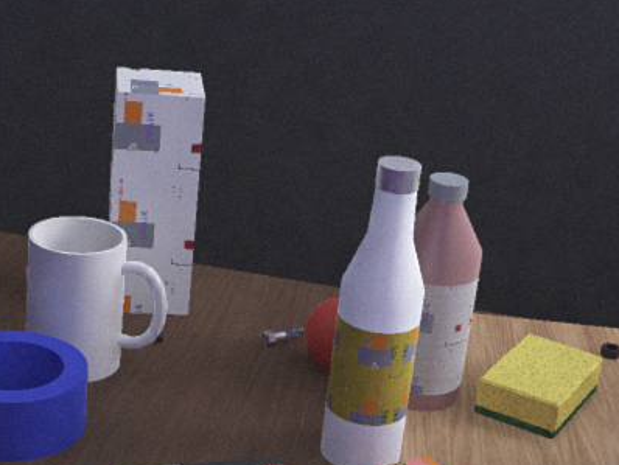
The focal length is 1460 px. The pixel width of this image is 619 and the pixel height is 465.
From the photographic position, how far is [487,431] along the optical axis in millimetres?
1142

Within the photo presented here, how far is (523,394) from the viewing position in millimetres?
1141

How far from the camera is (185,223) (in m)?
1.245

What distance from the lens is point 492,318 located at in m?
1.339

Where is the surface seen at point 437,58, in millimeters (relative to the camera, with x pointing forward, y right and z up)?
(1485, 130, 177)

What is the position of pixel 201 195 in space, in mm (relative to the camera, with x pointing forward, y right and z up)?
(1582, -117, 40)

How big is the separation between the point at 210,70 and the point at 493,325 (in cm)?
42.4

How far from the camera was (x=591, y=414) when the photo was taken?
118.6 cm

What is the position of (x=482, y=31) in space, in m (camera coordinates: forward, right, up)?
(1.467, 0.174, 0.201)

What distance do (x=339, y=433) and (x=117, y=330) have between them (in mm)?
211

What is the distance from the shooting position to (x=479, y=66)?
148.0cm

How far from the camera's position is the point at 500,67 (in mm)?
1477

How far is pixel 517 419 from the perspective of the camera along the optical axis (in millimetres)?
1150

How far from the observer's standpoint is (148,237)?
124.6 cm
